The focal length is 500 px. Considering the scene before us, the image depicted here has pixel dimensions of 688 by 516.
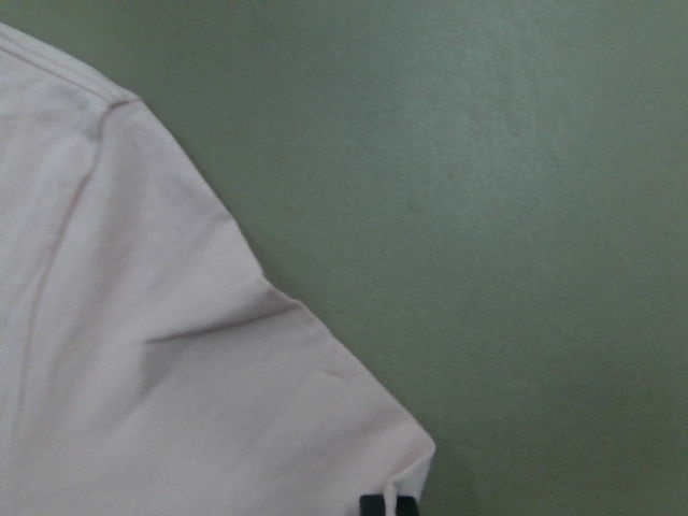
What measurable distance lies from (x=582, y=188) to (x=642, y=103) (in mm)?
46

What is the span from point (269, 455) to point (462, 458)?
72 millimetres

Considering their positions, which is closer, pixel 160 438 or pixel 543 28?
pixel 160 438

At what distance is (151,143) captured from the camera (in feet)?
0.726

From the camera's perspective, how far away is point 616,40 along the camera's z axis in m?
0.213

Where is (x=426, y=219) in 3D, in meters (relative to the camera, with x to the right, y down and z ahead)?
(0.033, -0.015, 0.204)

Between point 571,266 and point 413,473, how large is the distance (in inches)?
3.91

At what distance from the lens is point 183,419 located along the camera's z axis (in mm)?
194

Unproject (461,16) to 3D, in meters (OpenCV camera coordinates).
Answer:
(0.052, -0.107, 0.223)

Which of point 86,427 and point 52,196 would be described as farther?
point 52,196

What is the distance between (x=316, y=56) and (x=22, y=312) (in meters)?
0.168

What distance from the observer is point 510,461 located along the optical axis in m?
0.182

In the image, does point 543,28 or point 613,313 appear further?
point 543,28

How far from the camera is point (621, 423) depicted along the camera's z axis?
181mm

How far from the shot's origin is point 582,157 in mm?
204

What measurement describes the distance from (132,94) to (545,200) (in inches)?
7.37

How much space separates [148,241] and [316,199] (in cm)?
7.3

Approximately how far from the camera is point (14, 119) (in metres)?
0.230

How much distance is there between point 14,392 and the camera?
201mm

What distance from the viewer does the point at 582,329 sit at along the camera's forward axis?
0.189 metres

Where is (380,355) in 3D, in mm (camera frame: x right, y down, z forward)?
(14, 39, 194)
